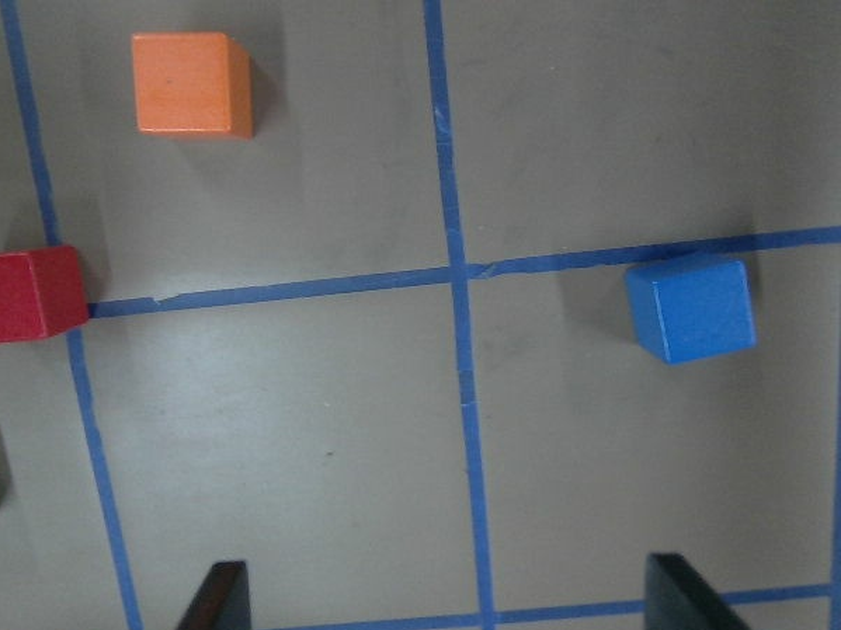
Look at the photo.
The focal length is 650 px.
Prompt: Which way do you tap the red block at (24, 295), right or left in this view, to open the gap between it and the blue block at (692, 312)?
Response: Left

Prompt: Putting the blue block at (692, 312) into the spot the red block at (24, 295) currently occupies means moving it which way in the image, left or right?
Response: Left

